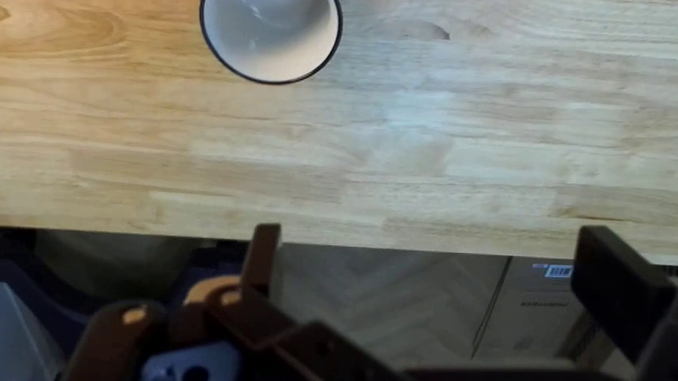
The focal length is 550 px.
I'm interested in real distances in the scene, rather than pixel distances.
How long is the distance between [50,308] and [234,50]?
1327 millimetres

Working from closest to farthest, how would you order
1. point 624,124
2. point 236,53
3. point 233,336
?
point 233,336 < point 236,53 < point 624,124

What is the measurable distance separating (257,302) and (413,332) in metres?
1.976

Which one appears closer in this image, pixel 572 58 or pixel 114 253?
pixel 572 58

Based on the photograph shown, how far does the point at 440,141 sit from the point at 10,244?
1351 millimetres

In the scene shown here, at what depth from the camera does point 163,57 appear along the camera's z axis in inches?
18.81

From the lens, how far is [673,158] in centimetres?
56.3

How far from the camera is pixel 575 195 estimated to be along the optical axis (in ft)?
1.964

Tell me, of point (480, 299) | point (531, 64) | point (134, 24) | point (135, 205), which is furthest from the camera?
point (480, 299)

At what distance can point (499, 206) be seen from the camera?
0.608 meters

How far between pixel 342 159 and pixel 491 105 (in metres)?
0.155

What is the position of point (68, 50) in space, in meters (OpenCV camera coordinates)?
(-0.237, -0.124, 0.472)

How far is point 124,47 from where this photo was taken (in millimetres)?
471

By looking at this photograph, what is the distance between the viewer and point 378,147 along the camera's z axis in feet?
1.808

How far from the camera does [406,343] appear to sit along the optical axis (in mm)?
2050

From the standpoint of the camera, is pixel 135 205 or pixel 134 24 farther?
pixel 135 205

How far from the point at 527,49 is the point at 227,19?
0.259 metres

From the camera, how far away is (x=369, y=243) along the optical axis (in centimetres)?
64.8

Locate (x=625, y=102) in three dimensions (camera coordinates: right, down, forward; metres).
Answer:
(0.270, -0.083, 0.518)

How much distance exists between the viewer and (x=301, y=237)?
25.33 inches

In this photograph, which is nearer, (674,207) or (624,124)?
(624,124)

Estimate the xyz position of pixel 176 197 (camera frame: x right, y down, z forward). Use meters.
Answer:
(-0.179, 0.008, 0.598)

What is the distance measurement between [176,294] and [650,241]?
1.152 m
